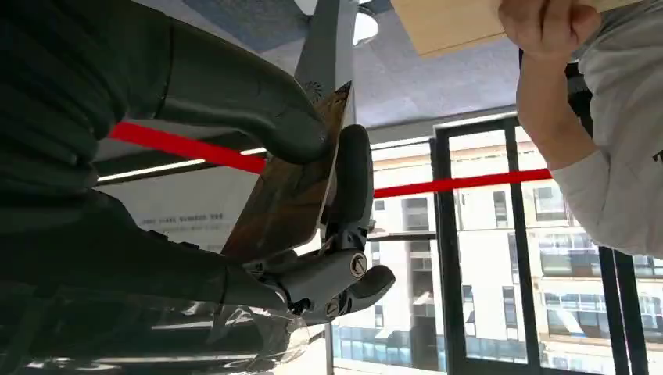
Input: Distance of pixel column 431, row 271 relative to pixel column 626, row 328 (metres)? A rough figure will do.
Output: 1.6 metres.
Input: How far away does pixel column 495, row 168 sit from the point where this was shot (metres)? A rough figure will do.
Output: 3.1 metres.
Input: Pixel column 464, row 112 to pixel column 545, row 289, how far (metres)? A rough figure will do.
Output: 1.7 metres.
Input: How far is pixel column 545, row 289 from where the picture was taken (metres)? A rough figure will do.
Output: 2.9 metres.
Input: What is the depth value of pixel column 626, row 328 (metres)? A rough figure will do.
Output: 2.7 metres.
